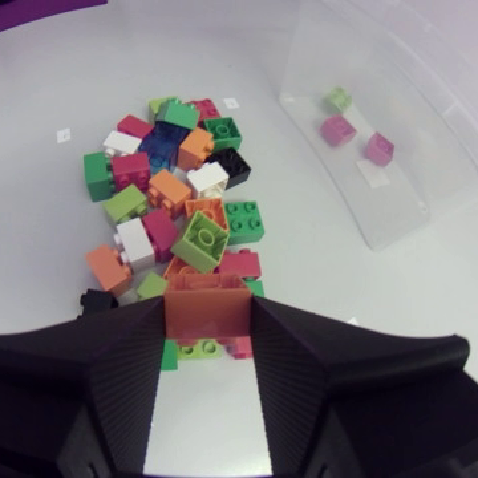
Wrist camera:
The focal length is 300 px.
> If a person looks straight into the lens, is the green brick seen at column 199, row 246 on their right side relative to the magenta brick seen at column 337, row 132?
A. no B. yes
B.
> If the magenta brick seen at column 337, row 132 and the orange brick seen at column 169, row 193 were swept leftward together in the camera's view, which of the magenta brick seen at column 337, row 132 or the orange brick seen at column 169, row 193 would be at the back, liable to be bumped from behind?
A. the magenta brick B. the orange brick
A.
